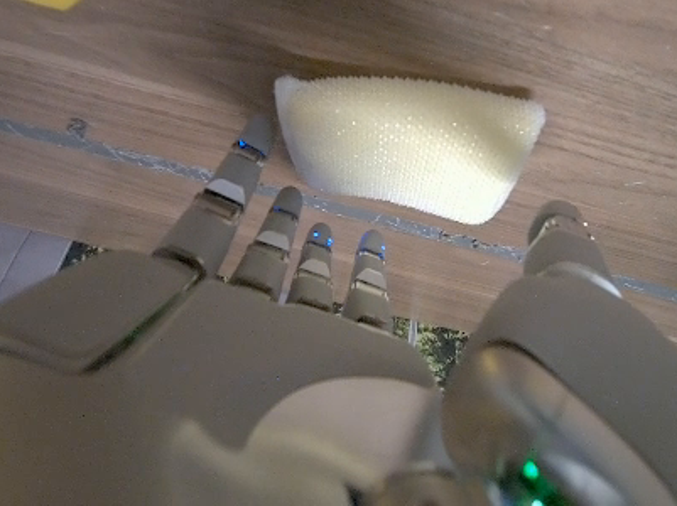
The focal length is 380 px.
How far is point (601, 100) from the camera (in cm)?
14.7
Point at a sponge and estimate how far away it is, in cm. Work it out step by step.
Location: (411, 144)
Edges: (278, 117), (523, 166)
Apparent span = √((523 − 278)² + (166 − 117)²) = 250 px
True span ≈ 10.5 cm
Depth = focal length × true span / apparent span = 380 × 10.5 / 250 = 16.0 cm
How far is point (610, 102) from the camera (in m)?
0.15
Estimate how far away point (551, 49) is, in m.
0.13
